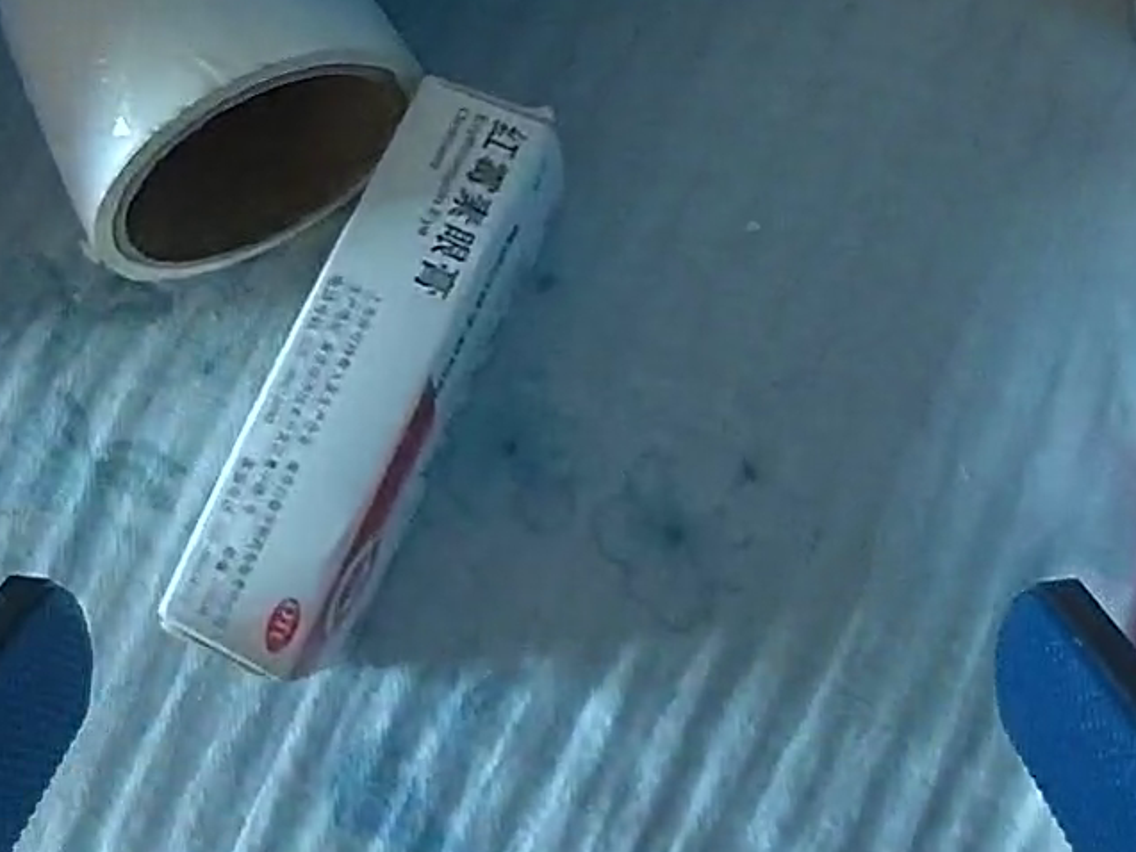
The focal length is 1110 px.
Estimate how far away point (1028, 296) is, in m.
0.136
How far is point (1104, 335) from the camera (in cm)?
13.4
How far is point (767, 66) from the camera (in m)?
0.147
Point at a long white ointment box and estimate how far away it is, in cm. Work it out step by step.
Location: (366, 376)
Edge pixels: (233, 662), (507, 102)
Size in the image = sqrt((507 - 233)**2 + (662 - 102)**2) = 623 px
Physical size ~ 6.9 cm
Depth = focal length * physical size / size in the image = 1110 * 6.9 / 623 = 12.3 cm
